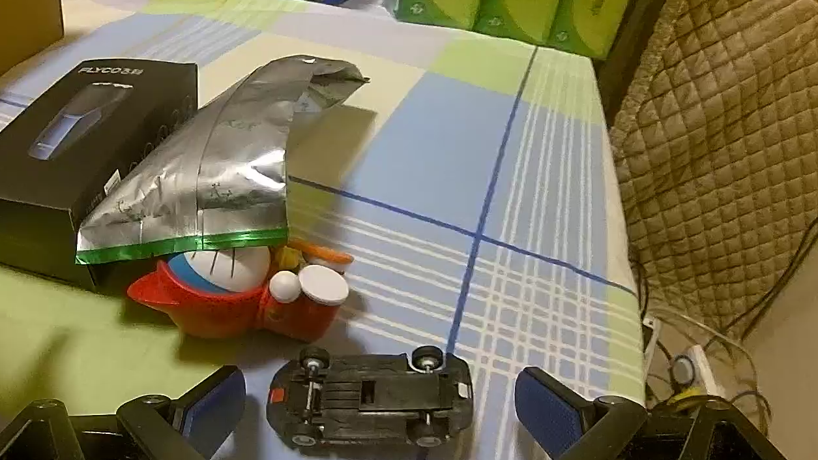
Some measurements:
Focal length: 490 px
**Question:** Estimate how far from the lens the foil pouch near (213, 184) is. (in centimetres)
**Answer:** I'd say 15.4 cm.

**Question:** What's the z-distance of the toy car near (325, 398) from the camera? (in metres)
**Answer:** That's 0.152 m.

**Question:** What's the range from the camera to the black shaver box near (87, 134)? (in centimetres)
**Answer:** Maybe 18.3 cm.

